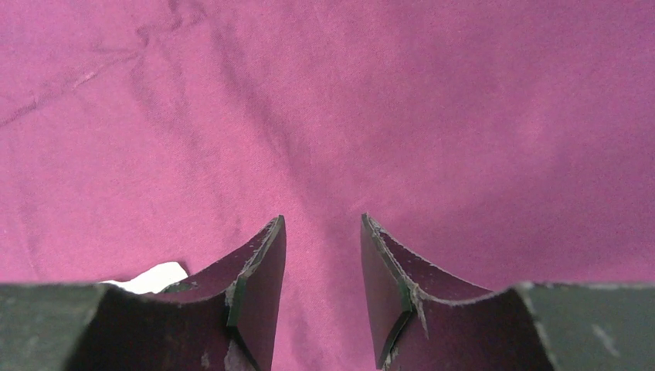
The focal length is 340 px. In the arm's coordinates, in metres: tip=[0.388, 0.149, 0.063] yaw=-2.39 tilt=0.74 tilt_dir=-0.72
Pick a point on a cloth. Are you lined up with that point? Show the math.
Cloth: pixel (205, 115)
Going straight down, the gripper lands at: (331, 202)
Error right in the image ≈ -0.075 m
Error up in the image ≈ 0.051 m
Image right, in the arm's axes = (cos(yaw), sin(yaw)) = (cos(-2.39), sin(-2.39)) = (-0.731, -0.683)
Image up, in the arm's axes = (-sin(yaw), cos(yaw)) = (0.683, -0.731)
Move = error right × image right + error up × image up = -0.075 × (-0.731, -0.683) + 0.051 × (0.683, -0.731) = (0.090, 0.014) m
Goal = tip + move = (0.388, 0.149) + (0.090, 0.014) = (0.478, 0.163) m
Distance to move = √(0.090² + 0.014²) = 0.091 m
Lined up (within 0.02 m)? 0.091 ≥ 0.02, so no
